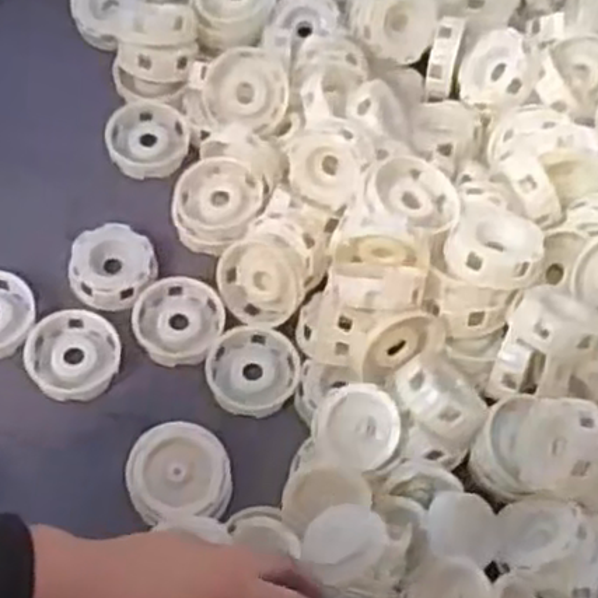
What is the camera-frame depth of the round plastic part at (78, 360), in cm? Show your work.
Opposite edges: (22, 355), (122, 355)
Actual size across the view ≈ 6.8 cm
Size in pixels = 122 - 22 = 100 px
Focal length ≈ 940 px
Distance = focal length · actual size / size in pixels = 940 · 6.8 / 100 = 63.9 cm
